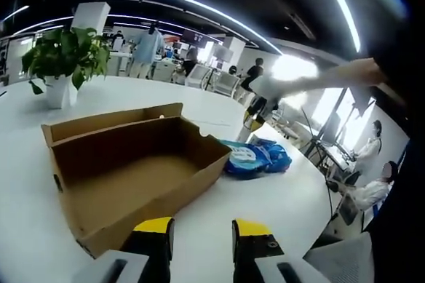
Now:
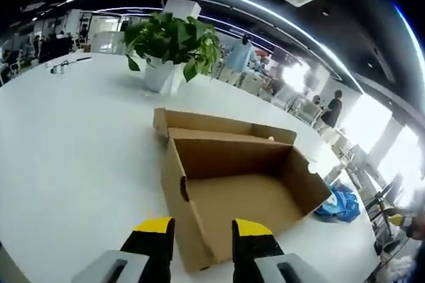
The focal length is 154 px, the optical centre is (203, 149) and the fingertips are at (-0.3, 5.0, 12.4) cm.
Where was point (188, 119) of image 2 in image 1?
[77, 125]
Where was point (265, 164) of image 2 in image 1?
[158, 143]
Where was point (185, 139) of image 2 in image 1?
[63, 142]
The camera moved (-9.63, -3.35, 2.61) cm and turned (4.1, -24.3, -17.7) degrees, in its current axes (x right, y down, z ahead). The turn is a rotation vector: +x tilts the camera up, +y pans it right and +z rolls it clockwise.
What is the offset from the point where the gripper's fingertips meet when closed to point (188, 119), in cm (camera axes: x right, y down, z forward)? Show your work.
Match in image 1: (77, 125)
Lens distortion: too large to triangulate
Depth ≈ 35.7 cm
Right of the camera = (x − centre x) × depth ÷ focal length = (188 − 203) × 35.7 ÷ 154 = -3.5 cm
Down from the camera = (y − centre y) × depth ÷ focal length = (119 − 149) × 35.7 ÷ 154 = -7.0 cm
Offset = (right, down, depth) − fingertips = (-3.5, -7.0, 35.7) − (-0.3, 5.0, 12.4) = (-3.2, -12.0, 23.3) cm
Between the fingers? no
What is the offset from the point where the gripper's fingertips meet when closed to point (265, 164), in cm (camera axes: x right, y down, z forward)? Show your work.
Match in image 1: (158, 143)
Lens distortion: too large to triangulate
Depth ≈ 33.4 cm
Right of the camera ≈ 14.2 cm
Down from the camera ≈ 3.6 cm
Offset = (right, down, depth) − fingertips = (14.2, 3.6, 33.4) − (-0.3, 5.0, 12.4) = (14.5, -1.4, 21.0) cm
Between the fingers? no
